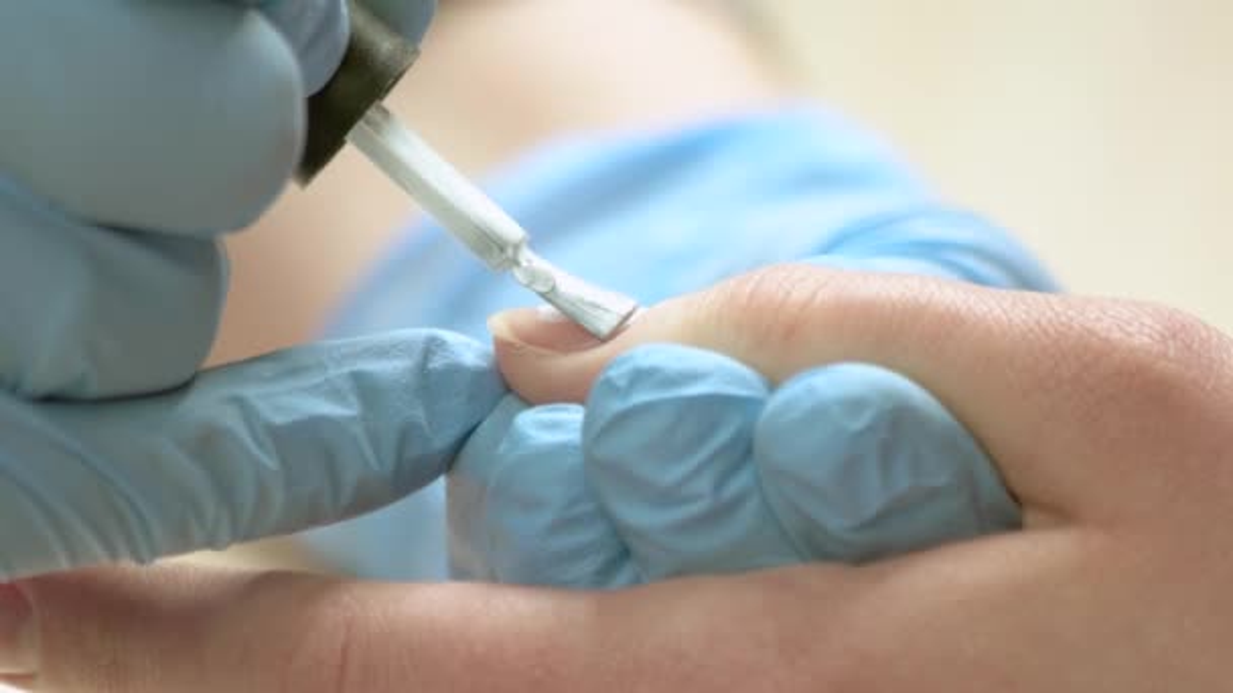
| lens-to-blue latex glove located at x=651, y=260 distance (centimeters) | 23.2 |
